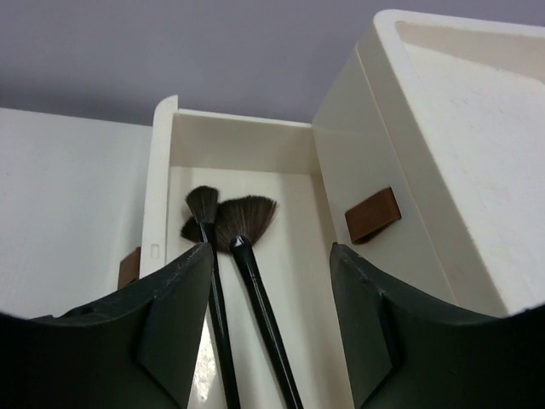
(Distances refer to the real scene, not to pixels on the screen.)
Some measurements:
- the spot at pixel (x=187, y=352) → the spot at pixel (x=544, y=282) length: 0.153 meters
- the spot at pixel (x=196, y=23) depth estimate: 0.353 meters
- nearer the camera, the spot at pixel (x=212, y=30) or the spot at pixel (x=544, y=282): the spot at pixel (x=544, y=282)
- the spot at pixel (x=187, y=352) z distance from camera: 0.110 meters
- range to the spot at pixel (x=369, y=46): 0.213 meters
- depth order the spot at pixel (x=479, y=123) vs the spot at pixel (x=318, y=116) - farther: the spot at pixel (x=318, y=116)
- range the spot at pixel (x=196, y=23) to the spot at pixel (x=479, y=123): 0.292 meters
